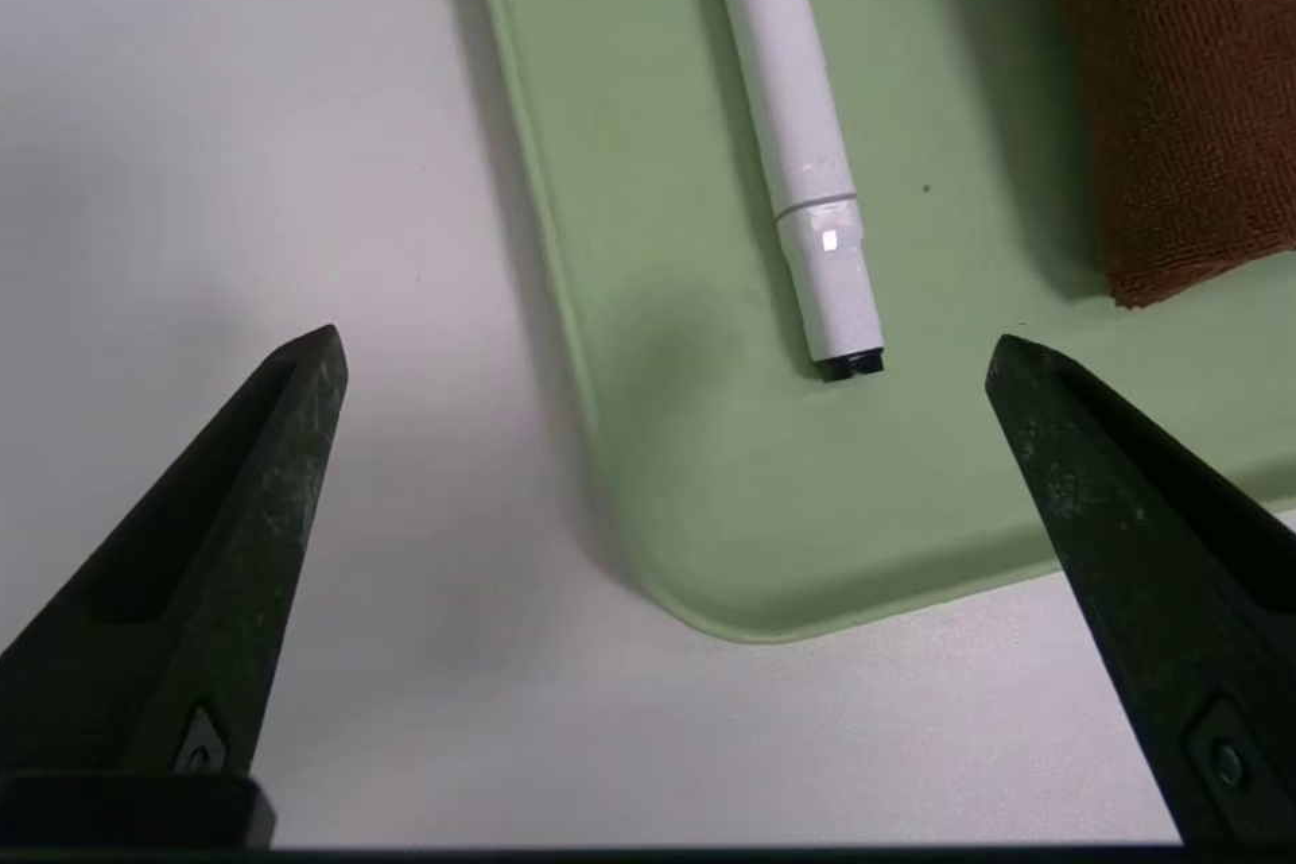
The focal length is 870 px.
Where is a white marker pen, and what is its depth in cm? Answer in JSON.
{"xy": [786, 123], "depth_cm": 17.6}
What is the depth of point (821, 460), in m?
0.188
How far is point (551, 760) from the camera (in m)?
0.182
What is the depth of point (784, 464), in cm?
18.7
